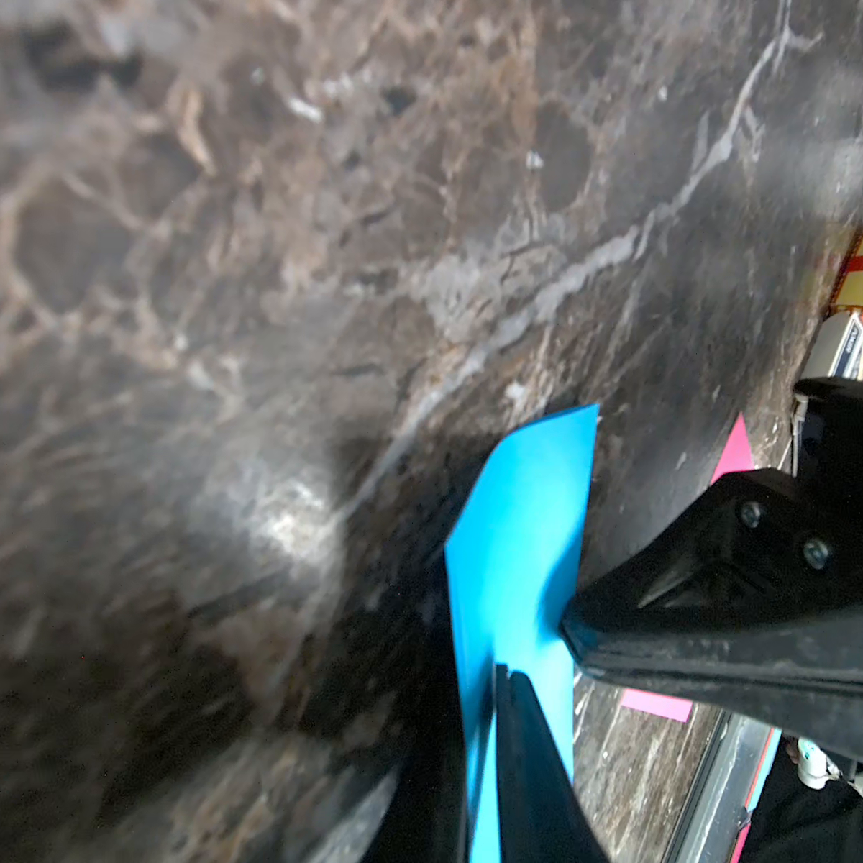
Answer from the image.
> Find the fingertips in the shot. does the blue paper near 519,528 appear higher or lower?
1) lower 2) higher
2)
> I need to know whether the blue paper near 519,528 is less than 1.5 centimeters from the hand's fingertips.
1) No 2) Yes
1)
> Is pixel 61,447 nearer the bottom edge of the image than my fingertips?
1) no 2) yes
1)
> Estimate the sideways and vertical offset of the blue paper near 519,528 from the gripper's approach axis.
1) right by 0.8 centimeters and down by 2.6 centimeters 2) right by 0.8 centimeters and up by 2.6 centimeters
2)
